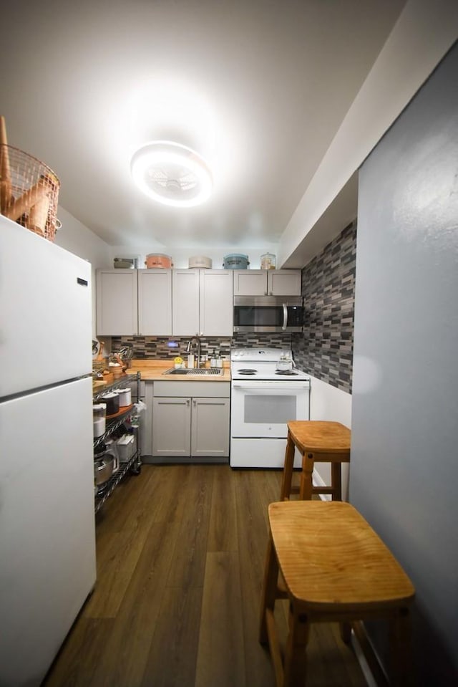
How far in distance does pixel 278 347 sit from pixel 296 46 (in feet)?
7.56

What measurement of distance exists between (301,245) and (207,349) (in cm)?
159

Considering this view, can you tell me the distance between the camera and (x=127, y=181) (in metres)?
1.58

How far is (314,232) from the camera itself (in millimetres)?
1630

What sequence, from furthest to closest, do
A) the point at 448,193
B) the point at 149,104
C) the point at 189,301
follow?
the point at 189,301, the point at 149,104, the point at 448,193

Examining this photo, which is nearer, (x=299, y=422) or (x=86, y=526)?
(x=86, y=526)

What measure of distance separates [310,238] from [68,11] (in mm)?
1609

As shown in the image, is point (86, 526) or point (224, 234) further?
point (224, 234)

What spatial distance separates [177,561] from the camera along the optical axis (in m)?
1.20

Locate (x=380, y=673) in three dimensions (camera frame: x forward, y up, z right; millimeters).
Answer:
(632, -966, 443)

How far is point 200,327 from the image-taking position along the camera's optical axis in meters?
2.57

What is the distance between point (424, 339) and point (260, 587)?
139 centimetres

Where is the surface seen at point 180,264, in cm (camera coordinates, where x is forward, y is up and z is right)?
(284, 104, -64)

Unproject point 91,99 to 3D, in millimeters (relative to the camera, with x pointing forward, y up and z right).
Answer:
(1040, 1173, -664)

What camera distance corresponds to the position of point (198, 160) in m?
1.19

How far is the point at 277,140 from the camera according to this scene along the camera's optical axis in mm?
1242

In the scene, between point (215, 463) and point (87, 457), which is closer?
point (87, 457)

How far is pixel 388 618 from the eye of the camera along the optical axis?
1.71ft

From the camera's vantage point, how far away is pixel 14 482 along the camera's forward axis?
2.09 ft

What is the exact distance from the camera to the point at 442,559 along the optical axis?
555mm

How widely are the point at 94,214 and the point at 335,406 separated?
2.72 m

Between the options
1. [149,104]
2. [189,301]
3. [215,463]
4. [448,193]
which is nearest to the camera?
[448,193]

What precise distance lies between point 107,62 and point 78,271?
2.89 ft
